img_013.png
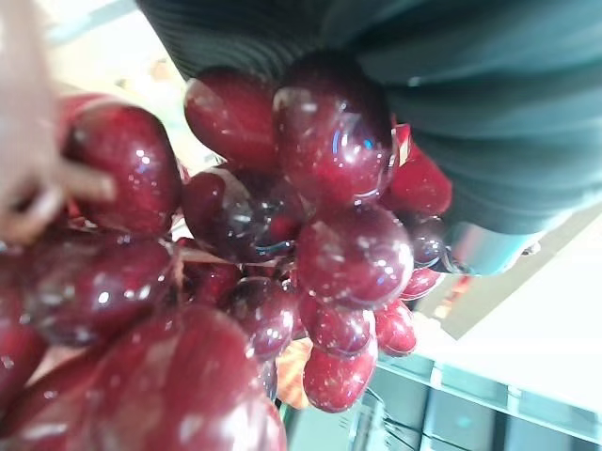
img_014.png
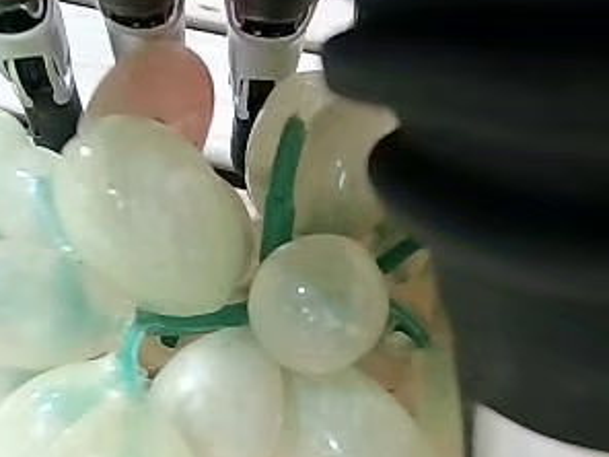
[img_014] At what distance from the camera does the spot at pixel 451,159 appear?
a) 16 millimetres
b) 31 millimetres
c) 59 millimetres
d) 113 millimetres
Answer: c) 59 millimetres
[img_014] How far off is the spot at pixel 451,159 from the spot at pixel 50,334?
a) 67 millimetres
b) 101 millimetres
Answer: a) 67 millimetres
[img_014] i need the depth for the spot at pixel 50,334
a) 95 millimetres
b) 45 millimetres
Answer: a) 95 millimetres
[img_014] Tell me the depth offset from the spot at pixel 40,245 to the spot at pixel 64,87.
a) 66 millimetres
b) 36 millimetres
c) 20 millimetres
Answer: b) 36 millimetres
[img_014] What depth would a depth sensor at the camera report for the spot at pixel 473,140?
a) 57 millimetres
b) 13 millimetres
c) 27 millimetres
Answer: a) 57 millimetres
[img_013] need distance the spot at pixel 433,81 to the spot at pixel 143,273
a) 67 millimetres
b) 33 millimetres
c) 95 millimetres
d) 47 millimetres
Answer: a) 67 millimetres
